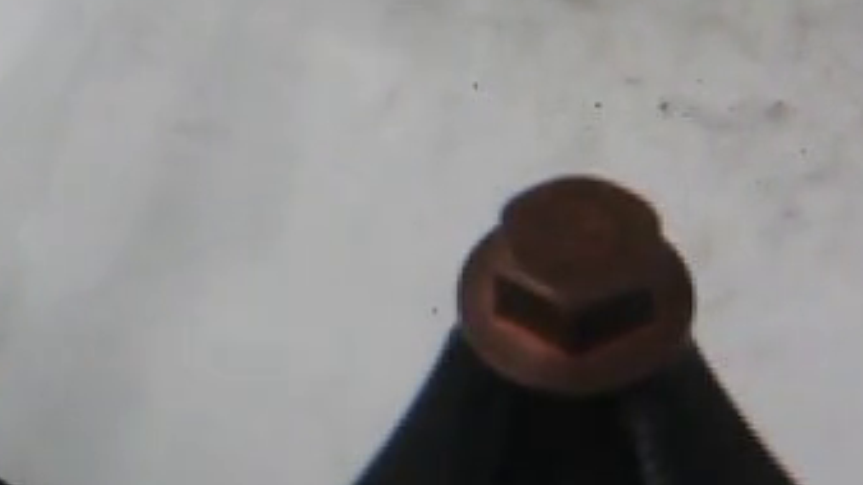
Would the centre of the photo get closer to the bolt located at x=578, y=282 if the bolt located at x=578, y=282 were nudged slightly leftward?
Yes.
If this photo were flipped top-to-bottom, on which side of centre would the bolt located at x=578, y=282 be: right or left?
Right.
